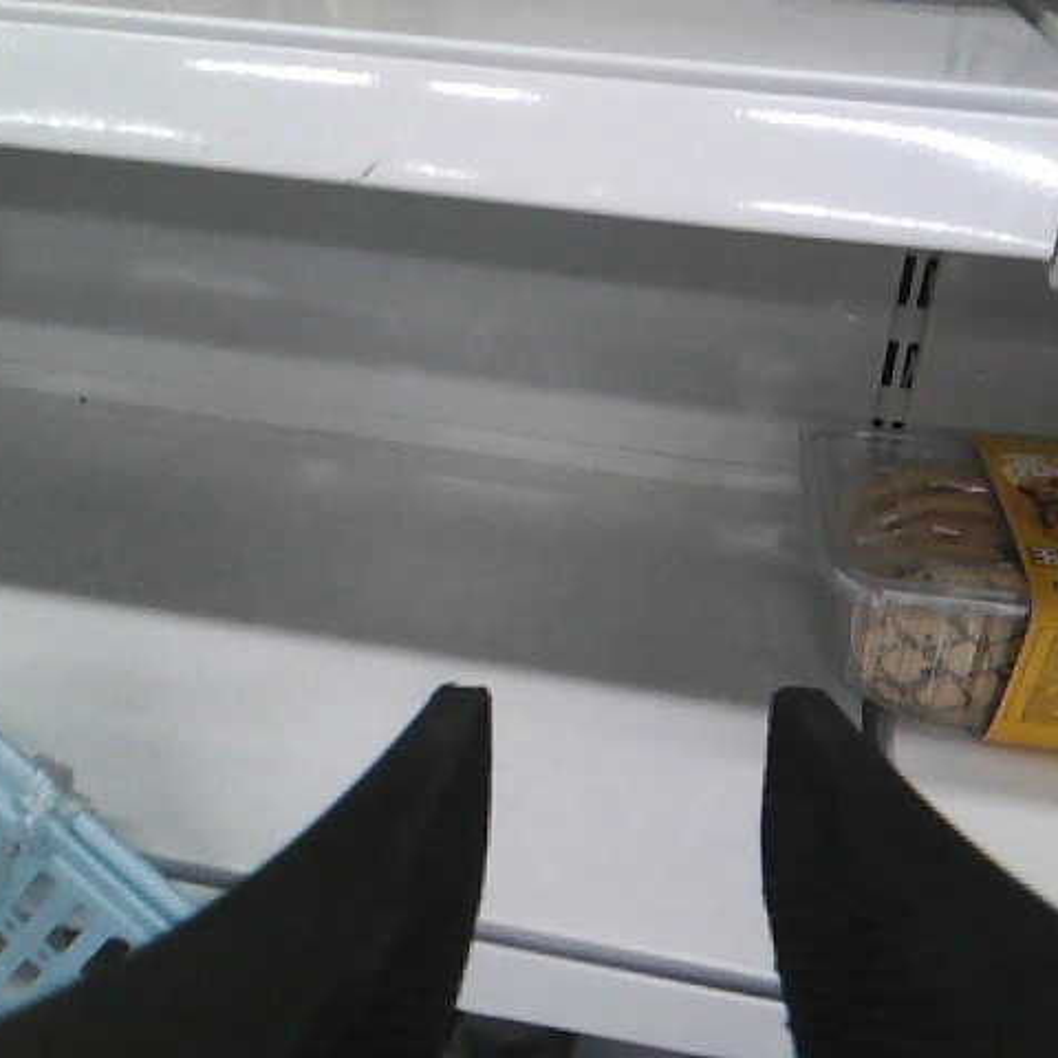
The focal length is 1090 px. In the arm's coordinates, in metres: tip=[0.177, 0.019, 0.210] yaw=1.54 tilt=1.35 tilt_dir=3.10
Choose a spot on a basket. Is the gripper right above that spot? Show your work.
Basket: pixel (1, 902)
Spot straight below the gripper: below the picture
Error right in the picture ≈ -0.196 m
Error up in the picture ≈ 0.144 m
Picture right, in the arm's axes = (cos(yaw), sin(yaw)) = (cos(1.54), sin(1.54)) = (0.031, 1.000)
Picture up, in the arm's axes = (-sin(yaw), cos(yaw)) = (-1.000, 0.031)
Move = error right × picture right + error up × picture up = -0.196 × (0.031, 1.000) + 0.144 × (-1.000, 0.031) = (-0.150, -0.192) m
Target = tip + move = (0.177, 0.019) + (-0.150, -0.192) = (0.027, -0.173) m
Distance to move = √((-0.150)² + (-0.192)²) = 0.244 m
Lined up (within 0.02 m)? 0.244 ≥ 0.02, so no
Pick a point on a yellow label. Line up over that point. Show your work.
Yellow label: pixel (1056, 585)
Spot straight below the gripper: below the picture
Error right in the picture ≈ 0.180 m
Error up in the picture ≈ 0.260 m
Picture right, in the arm's axes = (cos(yaw), sin(yaw)) = (cos(1.54), sin(1.54)) = (0.031, 1.000)
Picture up, in the arm's axes = (-sin(yaw), cos(yaw)) = (-1.000, 0.031)
Move = error right × picture right + error up × picture up = 0.180 × (0.031, 1.000) + 0.260 × (-1.000, 0.031) = (-0.254, 0.188) m
Target = tip + move = (0.177, 0.019) + (-0.254, 0.188) = (-0.077, 0.207) m
Distance to move = √((-0.254)² + 0.188²) = 0.316 m
Lined up to begin with (within 0.02 m)? 0.316 ≥ 0.02, so no
